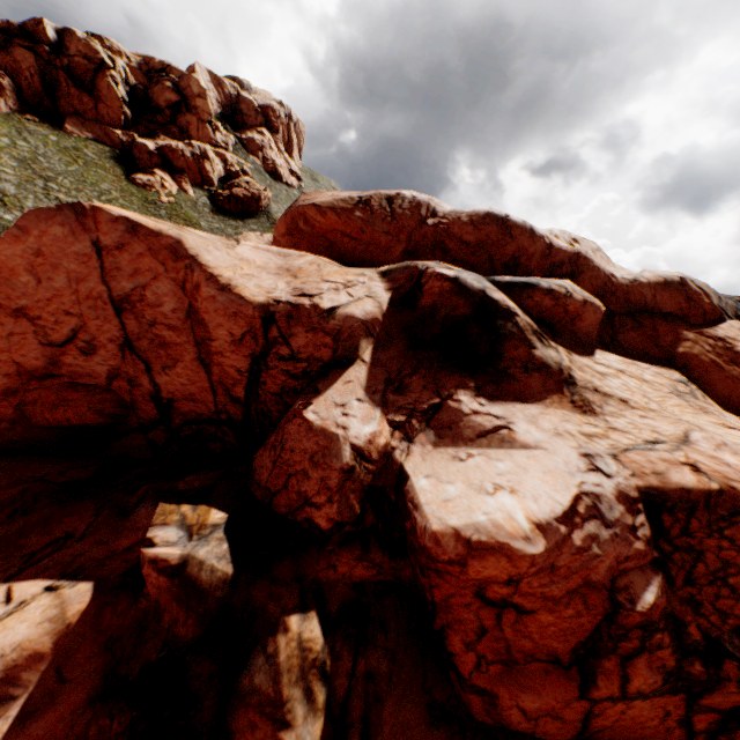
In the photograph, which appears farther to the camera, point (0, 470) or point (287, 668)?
point (0, 470)

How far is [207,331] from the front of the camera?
16.6 m

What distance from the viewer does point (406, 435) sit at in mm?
14180

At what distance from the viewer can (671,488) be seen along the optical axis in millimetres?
11648

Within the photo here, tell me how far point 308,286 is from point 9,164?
140 ft

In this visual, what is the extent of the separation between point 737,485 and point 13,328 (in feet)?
91.5

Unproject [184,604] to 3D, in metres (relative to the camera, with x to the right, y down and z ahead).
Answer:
(-5.19, 6.55, 10.35)

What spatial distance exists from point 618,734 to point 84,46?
7799 centimetres

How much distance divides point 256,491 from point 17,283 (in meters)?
13.9

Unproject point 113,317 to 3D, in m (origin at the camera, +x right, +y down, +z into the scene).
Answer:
(-11.76, -2.41, 16.98)

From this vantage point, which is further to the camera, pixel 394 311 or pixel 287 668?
pixel 394 311

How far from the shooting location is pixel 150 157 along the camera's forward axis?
171 ft

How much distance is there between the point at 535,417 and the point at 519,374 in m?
2.49

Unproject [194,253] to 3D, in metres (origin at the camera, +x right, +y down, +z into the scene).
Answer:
(-7.98, -5.29, 16.86)

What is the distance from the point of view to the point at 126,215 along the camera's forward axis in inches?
675

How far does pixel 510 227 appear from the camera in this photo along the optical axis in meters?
22.4

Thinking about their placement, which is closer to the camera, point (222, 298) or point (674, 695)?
point (674, 695)

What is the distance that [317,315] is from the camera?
1670 centimetres

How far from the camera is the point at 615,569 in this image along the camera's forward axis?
1054cm

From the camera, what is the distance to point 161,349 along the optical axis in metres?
17.3

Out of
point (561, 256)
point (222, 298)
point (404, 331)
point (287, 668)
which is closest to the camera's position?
point (287, 668)

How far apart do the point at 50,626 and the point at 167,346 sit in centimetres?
1072

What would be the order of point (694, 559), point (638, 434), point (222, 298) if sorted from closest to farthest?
point (694, 559), point (638, 434), point (222, 298)
